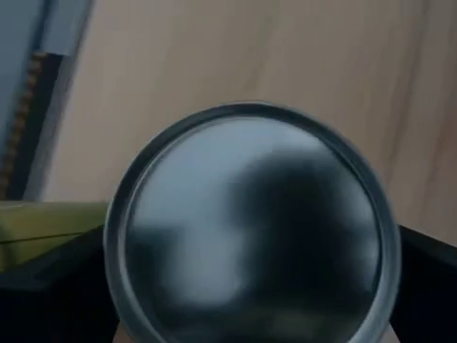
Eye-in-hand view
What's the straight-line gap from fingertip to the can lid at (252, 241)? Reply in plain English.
The straight-line distance between the gripper tips and the can lid at (252, 241) is 3.9 centimetres.

